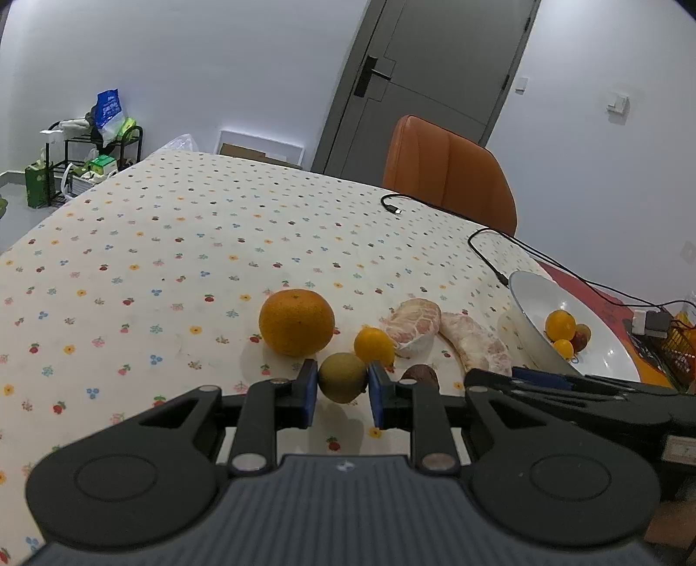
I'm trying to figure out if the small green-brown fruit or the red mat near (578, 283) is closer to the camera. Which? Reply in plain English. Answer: Comparing the small green-brown fruit with the red mat, the nearer to the camera is the small green-brown fruit.
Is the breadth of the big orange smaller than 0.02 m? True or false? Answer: false
